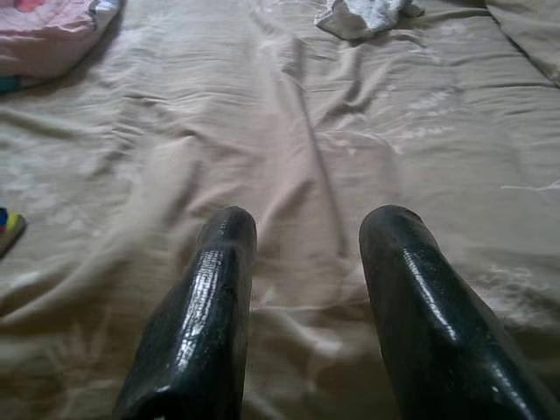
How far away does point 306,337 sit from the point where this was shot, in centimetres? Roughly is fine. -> Looks like 25 centimetres.
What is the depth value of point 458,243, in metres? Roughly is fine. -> Around 0.30 metres.
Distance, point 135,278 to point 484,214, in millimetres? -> They're about 299 millimetres apart.
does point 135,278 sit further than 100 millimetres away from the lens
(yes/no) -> yes
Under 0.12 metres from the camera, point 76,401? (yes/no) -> no
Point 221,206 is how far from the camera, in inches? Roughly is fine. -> Looks like 12 inches.
